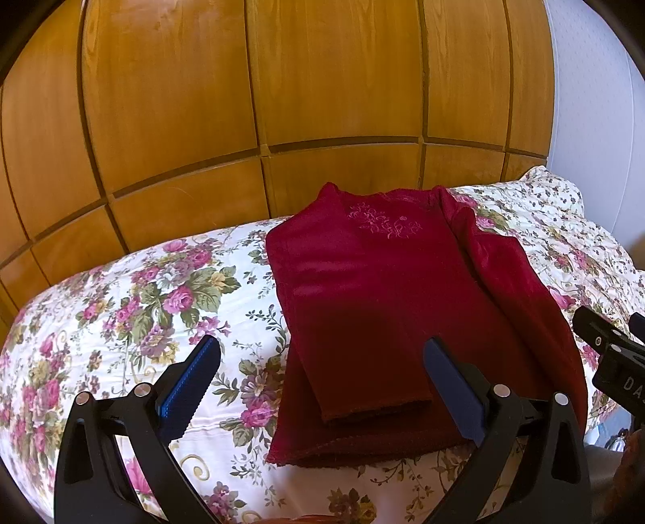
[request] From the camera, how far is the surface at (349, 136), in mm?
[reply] 482 mm
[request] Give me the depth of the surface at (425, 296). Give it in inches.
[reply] 10.6 in
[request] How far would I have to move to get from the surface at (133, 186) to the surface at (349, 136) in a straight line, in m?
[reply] 0.490 m
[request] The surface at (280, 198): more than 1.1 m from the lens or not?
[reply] No
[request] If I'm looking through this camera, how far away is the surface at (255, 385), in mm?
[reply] 219 mm
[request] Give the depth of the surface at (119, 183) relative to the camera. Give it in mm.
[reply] 385 mm
